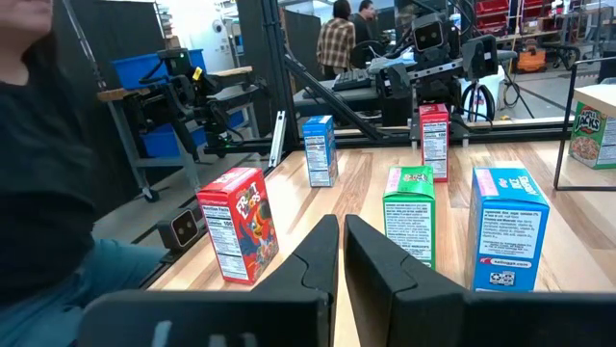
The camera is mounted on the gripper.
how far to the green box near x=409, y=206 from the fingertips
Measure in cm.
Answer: It's 16.4 cm.
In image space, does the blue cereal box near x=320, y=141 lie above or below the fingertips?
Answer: The blue cereal box near x=320, y=141 appears above the fingertips in the picture.
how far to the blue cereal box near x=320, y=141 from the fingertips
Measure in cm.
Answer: It's 45.0 cm.
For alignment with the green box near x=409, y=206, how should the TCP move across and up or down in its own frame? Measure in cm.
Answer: The gripper should go 7.0 cm right and 5.9 cm down.
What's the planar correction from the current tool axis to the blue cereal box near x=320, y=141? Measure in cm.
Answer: It's 0.3 cm right and 8.2 cm down.
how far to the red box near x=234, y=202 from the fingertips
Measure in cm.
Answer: It's 23.9 cm.
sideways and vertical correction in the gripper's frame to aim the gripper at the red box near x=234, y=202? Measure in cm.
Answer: In the gripper frame, pointing the fingers straight at the red box near x=234, y=202 calls for a shift of 9.3 cm left and 8.7 cm down.
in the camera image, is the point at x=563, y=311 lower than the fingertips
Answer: Yes.
